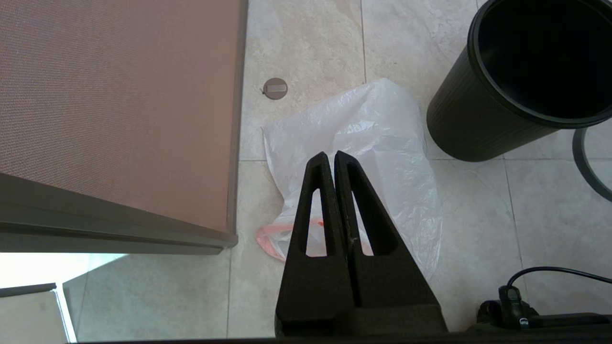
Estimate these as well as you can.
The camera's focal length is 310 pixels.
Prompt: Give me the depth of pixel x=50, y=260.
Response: ~65.1 centimeters

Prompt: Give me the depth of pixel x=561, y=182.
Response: ~69.4 centimeters

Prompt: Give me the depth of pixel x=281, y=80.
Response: ~78.3 centimeters

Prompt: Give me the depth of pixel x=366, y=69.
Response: ~78.8 centimeters

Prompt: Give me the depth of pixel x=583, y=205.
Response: ~68.1 centimeters

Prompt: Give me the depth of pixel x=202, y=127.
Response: ~49.1 centimeters

